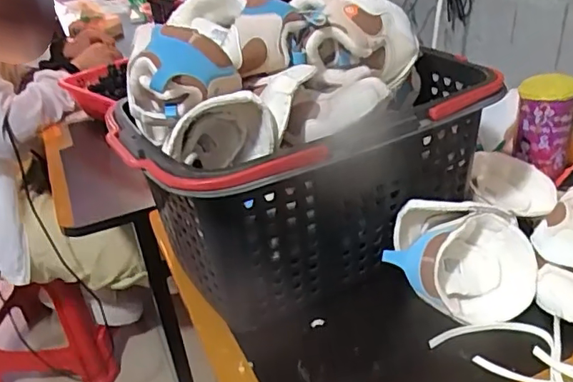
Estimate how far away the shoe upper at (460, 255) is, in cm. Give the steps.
Opposite edges: (382, 260), (537, 260)
True span ≈ 14.4 cm
Apparent span = 537 − 382 = 155 px
Focal length ≈ 550 px
Depth = focal length × true span / apparent span = 550 × 14.4 / 155 = 51.1 cm
